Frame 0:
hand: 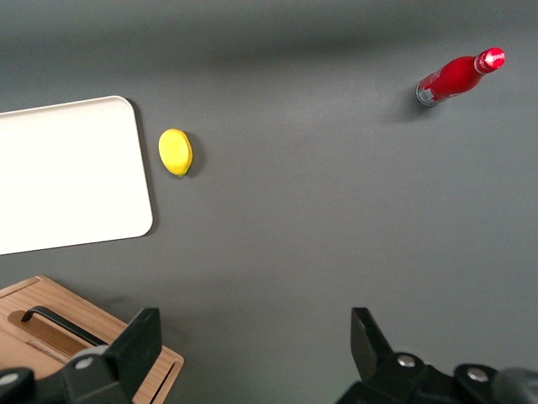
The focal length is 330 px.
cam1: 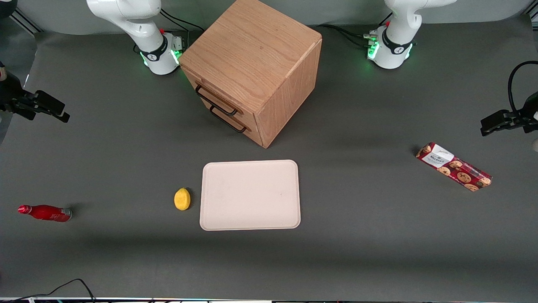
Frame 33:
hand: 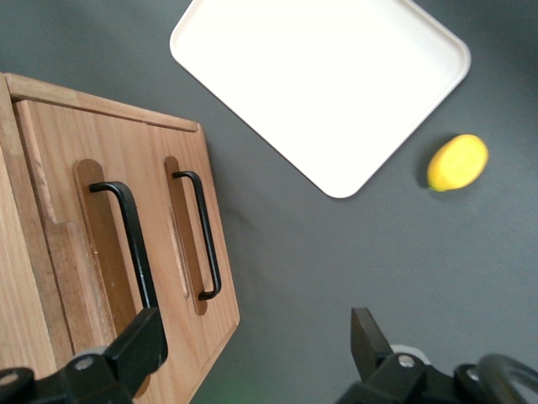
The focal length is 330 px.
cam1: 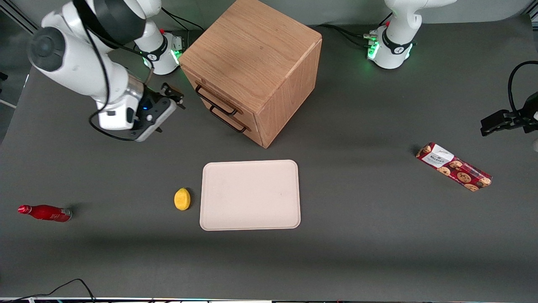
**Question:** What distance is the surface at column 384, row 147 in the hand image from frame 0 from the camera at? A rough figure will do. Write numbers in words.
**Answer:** sixty-one centimetres

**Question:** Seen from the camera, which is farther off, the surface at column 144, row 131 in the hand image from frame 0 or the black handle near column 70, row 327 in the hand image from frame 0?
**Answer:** the surface at column 144, row 131 in the hand image from frame 0

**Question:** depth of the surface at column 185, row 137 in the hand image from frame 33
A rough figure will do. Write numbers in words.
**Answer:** forty-seven centimetres

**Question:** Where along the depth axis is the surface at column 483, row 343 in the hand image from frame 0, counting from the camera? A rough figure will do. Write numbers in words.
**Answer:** sixty-five centimetres

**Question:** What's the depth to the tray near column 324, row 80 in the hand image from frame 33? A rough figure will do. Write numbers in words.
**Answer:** forty-eight centimetres

